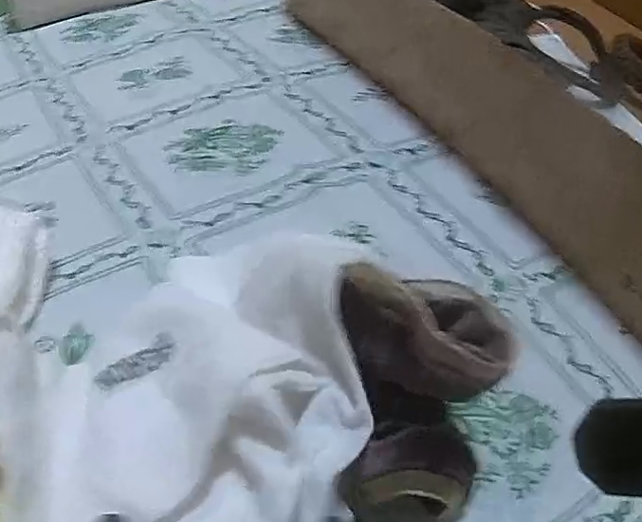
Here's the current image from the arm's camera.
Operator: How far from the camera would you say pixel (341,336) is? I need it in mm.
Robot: 164 millimetres
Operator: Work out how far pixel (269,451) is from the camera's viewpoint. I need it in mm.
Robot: 152 millimetres
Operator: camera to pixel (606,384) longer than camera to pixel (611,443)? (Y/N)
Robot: Y
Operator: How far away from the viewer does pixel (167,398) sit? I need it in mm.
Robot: 170 millimetres
